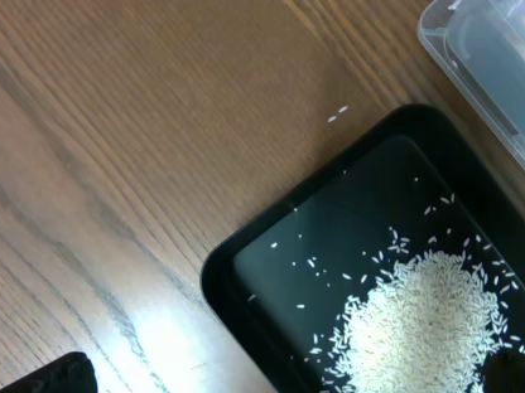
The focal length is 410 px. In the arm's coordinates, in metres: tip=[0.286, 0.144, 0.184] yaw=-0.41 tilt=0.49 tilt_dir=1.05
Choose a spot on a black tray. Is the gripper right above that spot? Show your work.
Black tray: at (408, 165)
Going straight down, the gripper lands at: (268, 285)
Gap right in the picture: about 0.098 m
Gap up in the picture: about 0.085 m
Picture right, in the arm's axes = (cos(yaw), sin(yaw)) = (cos(-0.41), sin(-0.41)) = (0.917, -0.399)
Picture up, in the arm's axes = (-sin(yaw), cos(yaw)) = (0.399, 0.917)
Move = gap right * picture right + gap up * picture up = 0.098 * (0.917, -0.399) + 0.085 * (0.399, 0.917) = (0.124, 0.039) m
Target = tip + move = (0.286, 0.144) + (0.124, 0.039) = (0.410, 0.183) m
Length of the move = sqrt(0.124^2 + 0.039^2) = 0.130 m
Lined up (within 0.02 m)? 0.130 >= 0.02, so no
